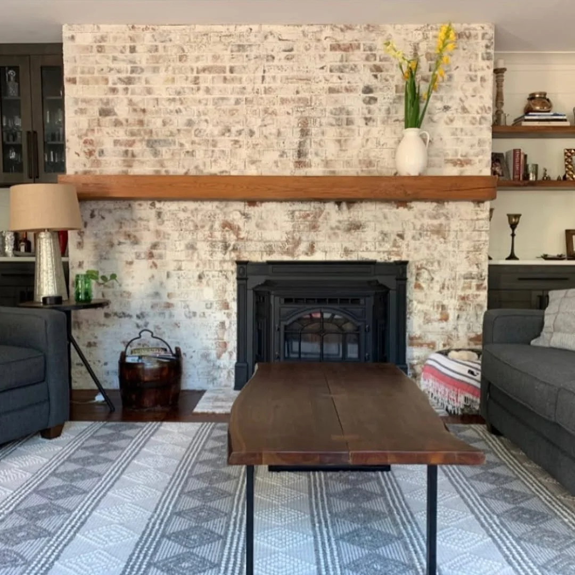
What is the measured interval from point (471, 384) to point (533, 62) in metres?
2.76

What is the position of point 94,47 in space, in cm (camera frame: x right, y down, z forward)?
(-131, -163, 382)

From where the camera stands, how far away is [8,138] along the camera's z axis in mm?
4172

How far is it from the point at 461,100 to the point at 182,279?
228cm

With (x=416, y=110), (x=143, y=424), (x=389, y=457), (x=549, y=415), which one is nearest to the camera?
(x=389, y=457)

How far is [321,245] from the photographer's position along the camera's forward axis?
3916 mm

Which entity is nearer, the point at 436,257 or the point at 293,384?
the point at 293,384

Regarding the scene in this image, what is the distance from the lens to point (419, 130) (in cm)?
369

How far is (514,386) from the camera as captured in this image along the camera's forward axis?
2.40 meters

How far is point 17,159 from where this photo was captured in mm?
4184

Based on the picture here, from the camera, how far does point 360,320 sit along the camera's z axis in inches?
149

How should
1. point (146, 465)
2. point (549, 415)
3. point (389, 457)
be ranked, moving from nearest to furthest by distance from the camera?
point (389, 457) → point (549, 415) → point (146, 465)

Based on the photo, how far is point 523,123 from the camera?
4219 millimetres

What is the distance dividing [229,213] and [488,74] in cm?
200

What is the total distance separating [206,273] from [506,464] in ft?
7.52

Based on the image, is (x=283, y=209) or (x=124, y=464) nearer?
(x=124, y=464)

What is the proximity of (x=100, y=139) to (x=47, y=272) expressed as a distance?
41.6 inches

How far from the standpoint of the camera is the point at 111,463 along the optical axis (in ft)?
8.11

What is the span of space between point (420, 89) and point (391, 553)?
310 cm

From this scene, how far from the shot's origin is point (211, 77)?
12.6 feet

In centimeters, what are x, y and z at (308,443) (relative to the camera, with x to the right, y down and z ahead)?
(6, 41, 149)

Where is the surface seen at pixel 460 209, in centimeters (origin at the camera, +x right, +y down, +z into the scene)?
(119, -54, 388)

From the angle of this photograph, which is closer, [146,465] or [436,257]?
[146,465]
